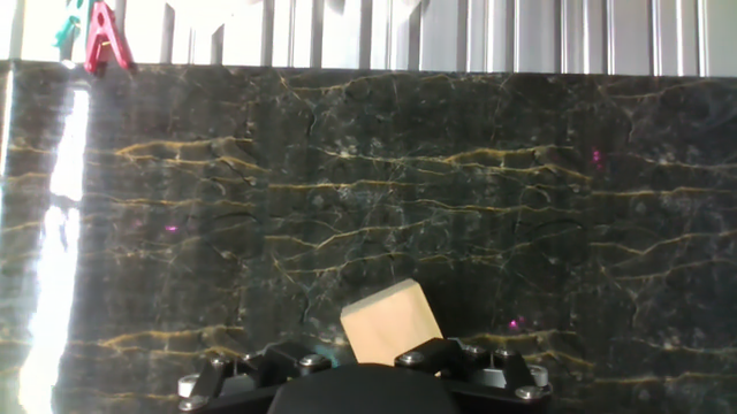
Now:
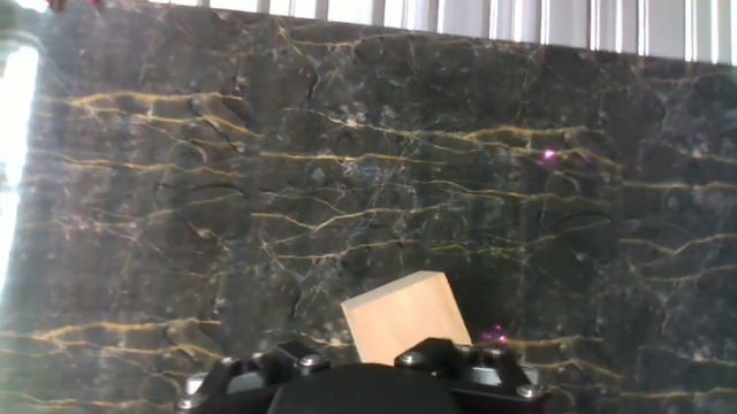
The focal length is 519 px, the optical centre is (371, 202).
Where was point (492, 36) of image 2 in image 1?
[466, 69]
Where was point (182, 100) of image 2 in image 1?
[203, 145]
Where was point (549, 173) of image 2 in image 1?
[522, 187]
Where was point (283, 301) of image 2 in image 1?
[294, 309]
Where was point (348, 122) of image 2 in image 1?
[342, 154]
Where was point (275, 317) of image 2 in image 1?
[288, 322]
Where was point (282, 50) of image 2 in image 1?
[284, 96]
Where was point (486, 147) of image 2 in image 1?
[464, 168]
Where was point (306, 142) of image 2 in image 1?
[307, 173]
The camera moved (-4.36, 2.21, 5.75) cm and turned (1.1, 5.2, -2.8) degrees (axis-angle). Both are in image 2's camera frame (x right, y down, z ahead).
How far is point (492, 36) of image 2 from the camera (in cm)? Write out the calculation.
Same point in image 1: (466, 69)
Lens distortion: small
Without the rotation = (466, 69) rotated by (-1.1, -5.2, 2.8) degrees = (424, 85)
Shift in x = 424 - 492 = -68 px
Pixels from centre = 424 - 371 = 53 px
Depth = (focal length * move right - pixels from centre * move ahead) / shift = (519 * (-4.36) - 53 * 5.75) / (-68) = (-2262.84 - 304.75) / (-68) = -2567.59 / (-68) = 37.8 cm
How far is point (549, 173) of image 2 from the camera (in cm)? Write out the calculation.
Same point in image 1: (522, 187)
Lens distortion: small
Without the rotation = (522, 187) rotated by (-1.1, -5.2, 2.8) degrees = (472, 203)
Shift in x = 472 - 549 = -77 px
Pixels from centre = 472 - 371 = 101 px
Depth = (focal length * move right - pixels from centre * move ahead) / shift = (519 * (-4.36) - 101 * 5.75) / (-77) = (-2262.84 - 580.75) / (-77) = -2843.59 / (-77) = 36.9 cm
